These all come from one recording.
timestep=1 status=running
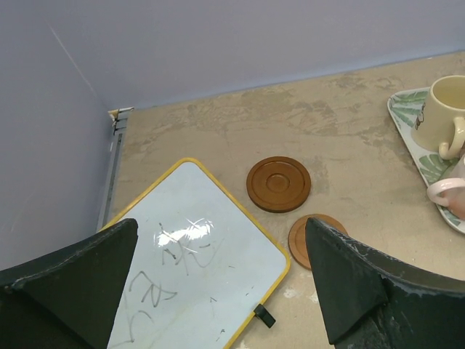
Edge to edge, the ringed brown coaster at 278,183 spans 110 mm.
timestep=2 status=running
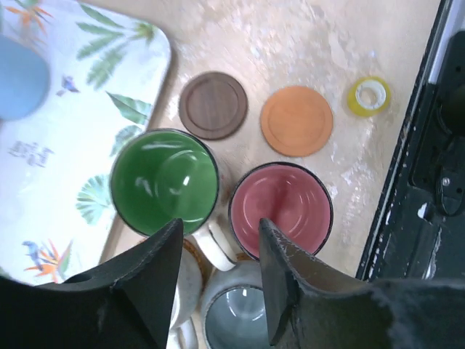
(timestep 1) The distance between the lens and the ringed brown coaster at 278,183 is 489 mm.
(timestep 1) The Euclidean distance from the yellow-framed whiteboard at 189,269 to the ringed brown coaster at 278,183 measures 217 mm.
